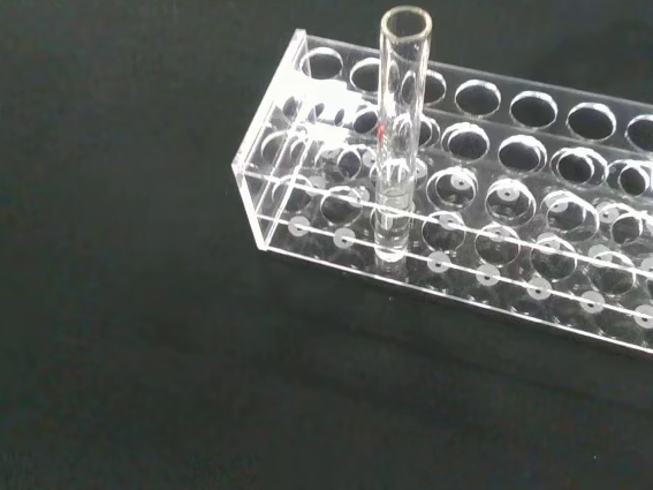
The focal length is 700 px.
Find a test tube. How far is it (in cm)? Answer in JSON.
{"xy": [405, 23], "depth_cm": 22.8}
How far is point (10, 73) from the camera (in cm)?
41.8
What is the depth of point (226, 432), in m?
0.31
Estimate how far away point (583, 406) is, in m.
0.30
